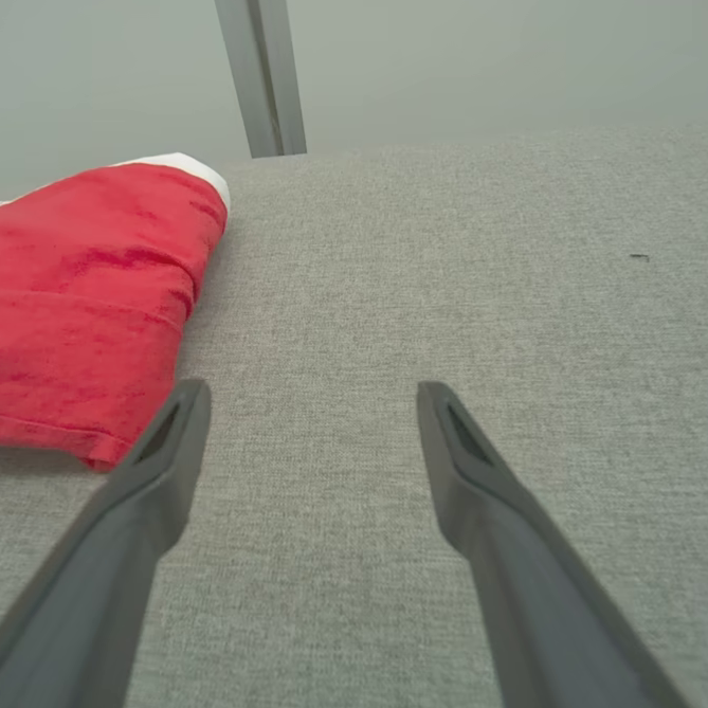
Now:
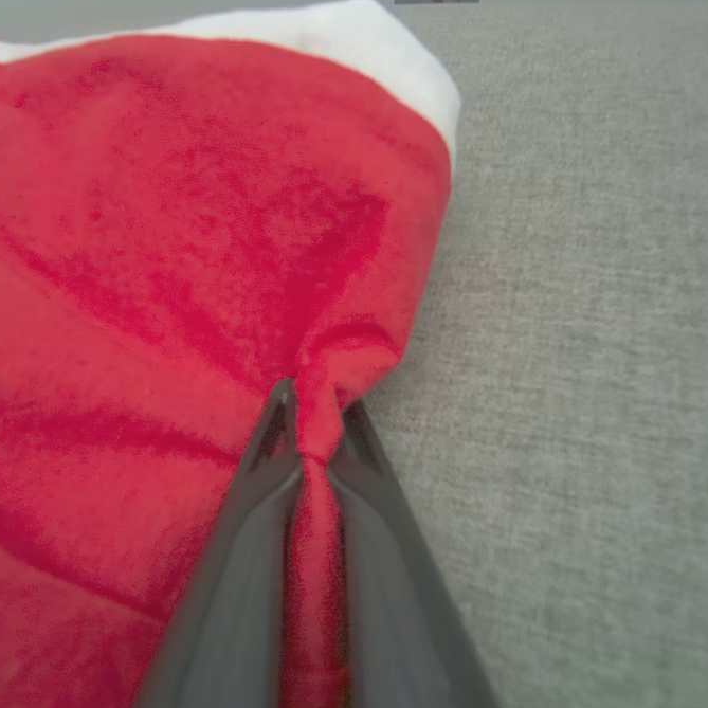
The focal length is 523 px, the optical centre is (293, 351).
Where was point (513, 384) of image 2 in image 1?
[267, 281]
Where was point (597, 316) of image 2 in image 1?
[299, 259]
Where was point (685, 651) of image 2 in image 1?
[311, 329]
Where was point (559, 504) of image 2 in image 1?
[277, 306]
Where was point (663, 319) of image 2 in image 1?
[321, 255]
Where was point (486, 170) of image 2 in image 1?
[265, 222]
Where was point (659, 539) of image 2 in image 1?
[308, 307]
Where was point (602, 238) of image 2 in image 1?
[306, 236]
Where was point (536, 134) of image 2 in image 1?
[288, 207]
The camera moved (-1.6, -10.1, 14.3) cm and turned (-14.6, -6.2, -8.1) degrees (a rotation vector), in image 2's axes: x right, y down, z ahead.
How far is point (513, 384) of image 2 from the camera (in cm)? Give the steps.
Same point in image 1: (267, 281)
Lens distortion: small
Corrected for the turn = (267, 281) rotated by (14.6, 6.2, 8.1) degrees = (345, 138)
Disparity in y = 138 - 384 = -246 px
Pixels from centre = 138 - 351 = -213 px
Depth = (focal length * move down - pixels from centre * move ahead) / disparity = (523 * (-10.1) - (-213) * 14.3) / (-246) = (-5282.3 - (-3045.9)) / (-246) = -2236.4 / (-246) = 9.1 cm
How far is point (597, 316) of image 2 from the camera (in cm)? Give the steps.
Same point in image 1: (299, 259)
Lens distortion: small
Corrected for the turn = (299, 259) rotated by (14.6, 6.2, 8.1) degrees = (383, 117)
Disparity in x = 383 - 597 = -214 px
Pixels from centre = 383 - 293 = 90 px
Depth = (focal length * move right - pixels from centre * move ahead) / disparity = (523 * (-1.6) - 90 * 14.3) / (-214) = (-836.8 - 1287) / (-214) = -2123.8 / (-214) = 9.9 cm
